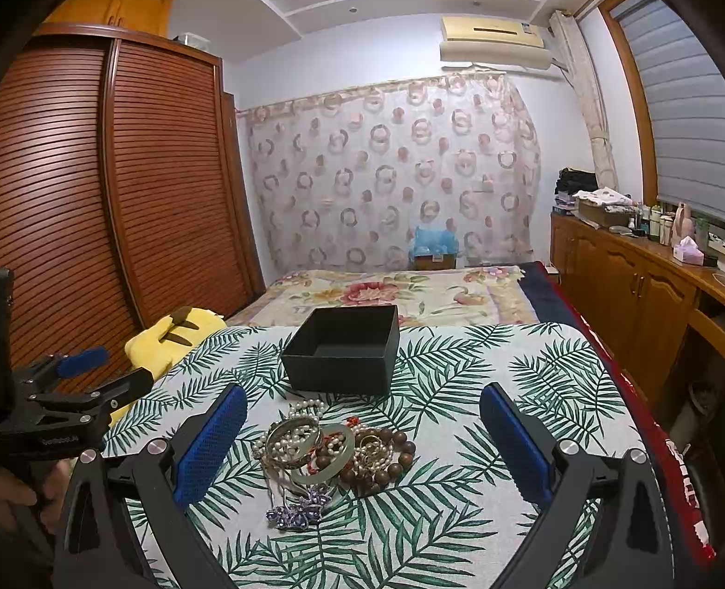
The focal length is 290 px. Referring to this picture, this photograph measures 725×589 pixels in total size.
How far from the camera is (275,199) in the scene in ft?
7.391

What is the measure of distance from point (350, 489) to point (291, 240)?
7.614ft

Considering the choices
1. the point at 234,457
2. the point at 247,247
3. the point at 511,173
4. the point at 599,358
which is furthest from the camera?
the point at 511,173

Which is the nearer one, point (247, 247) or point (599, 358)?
point (599, 358)

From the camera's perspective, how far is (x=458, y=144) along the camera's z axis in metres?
1.836

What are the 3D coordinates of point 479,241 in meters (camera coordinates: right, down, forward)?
(0.899, -0.412, 2.055)

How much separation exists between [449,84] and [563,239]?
1430 millimetres

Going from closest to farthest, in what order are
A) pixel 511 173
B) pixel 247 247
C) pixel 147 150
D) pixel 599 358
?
pixel 599 358 < pixel 147 150 < pixel 247 247 < pixel 511 173

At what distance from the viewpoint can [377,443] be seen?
0.246 meters

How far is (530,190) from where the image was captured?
179.9cm

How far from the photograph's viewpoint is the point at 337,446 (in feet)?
0.795

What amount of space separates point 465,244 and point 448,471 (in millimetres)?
2093

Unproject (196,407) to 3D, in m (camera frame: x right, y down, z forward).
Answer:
(-0.233, 0.155, 0.328)

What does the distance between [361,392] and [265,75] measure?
2.698m

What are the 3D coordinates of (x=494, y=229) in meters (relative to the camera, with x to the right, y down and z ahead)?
(1.003, -0.506, 1.985)

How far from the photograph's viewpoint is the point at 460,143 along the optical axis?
71.82 inches

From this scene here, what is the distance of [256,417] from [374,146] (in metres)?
2.104

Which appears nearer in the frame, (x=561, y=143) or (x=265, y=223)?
(x=561, y=143)

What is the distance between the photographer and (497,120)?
1671 mm

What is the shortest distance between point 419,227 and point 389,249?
0.293 meters

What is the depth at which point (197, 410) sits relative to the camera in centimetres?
32.2

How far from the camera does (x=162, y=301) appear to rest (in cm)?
89.7

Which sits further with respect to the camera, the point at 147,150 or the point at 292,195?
the point at 292,195
